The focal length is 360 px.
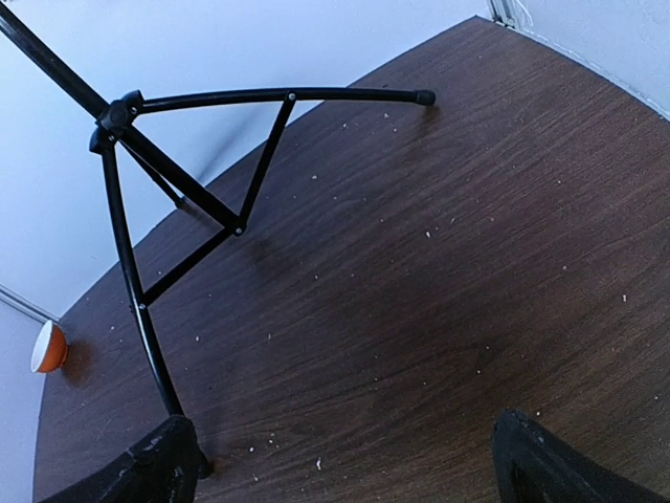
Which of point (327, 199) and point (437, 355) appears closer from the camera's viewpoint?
point (437, 355)

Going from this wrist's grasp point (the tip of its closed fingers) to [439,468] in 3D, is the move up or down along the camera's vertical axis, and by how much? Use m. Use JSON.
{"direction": "down", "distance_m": 0.080}

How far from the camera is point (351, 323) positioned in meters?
0.28

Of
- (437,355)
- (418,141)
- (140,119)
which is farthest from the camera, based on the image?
(140,119)

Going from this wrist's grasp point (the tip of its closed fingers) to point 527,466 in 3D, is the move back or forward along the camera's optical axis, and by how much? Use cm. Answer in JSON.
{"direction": "back", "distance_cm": 2.2}

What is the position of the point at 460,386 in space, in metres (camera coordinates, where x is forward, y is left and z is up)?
(0.207, -0.076, -0.087)

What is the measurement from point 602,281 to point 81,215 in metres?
0.75

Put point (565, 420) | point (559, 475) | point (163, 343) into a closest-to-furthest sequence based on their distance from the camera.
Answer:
1. point (559, 475)
2. point (565, 420)
3. point (163, 343)

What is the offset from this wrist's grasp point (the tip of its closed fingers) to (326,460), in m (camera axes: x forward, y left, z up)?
(0.130, 0.012, -0.095)

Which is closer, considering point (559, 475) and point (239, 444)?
point (559, 475)

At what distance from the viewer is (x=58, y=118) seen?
1.345 feet

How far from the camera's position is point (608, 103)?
246 mm

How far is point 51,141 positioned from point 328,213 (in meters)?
0.49

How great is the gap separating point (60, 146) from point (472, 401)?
652 mm

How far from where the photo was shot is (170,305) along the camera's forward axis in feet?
1.40

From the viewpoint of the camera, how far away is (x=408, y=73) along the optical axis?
0.43m

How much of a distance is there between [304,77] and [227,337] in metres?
0.37

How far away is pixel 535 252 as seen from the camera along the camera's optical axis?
0.741 feet

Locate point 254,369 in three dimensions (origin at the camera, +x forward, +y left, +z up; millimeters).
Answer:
(300, 76, -107)

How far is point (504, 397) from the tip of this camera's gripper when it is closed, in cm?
14.2

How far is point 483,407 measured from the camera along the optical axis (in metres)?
0.19

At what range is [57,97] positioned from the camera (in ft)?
1.27

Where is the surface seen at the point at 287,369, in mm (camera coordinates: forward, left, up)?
(283, 44, -100)

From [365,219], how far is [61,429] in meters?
0.64

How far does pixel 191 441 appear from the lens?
0.290 feet

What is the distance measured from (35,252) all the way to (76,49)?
17.96 inches
